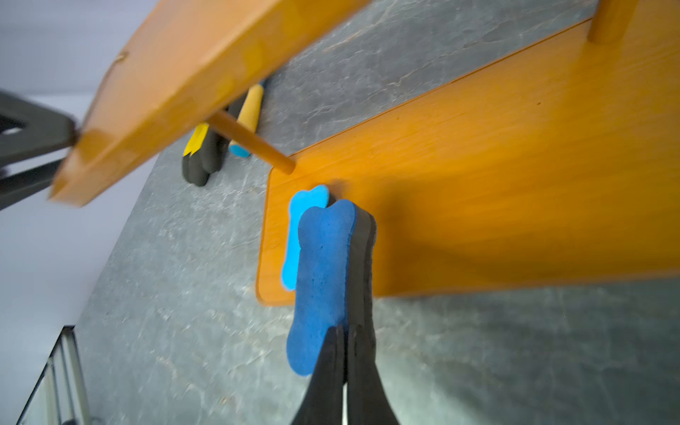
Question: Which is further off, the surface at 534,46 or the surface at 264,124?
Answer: surface at 264,124

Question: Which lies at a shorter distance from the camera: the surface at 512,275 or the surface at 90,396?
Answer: surface at 512,275

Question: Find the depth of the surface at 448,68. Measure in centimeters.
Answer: 19.1

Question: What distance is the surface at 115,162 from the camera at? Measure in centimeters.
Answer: 10.0

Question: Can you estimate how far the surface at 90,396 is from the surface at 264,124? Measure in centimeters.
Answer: 42.9

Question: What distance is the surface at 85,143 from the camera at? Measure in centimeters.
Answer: 11.8

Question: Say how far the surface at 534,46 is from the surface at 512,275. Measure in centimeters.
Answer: 14.3

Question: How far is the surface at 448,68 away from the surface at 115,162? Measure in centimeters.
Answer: 22.0

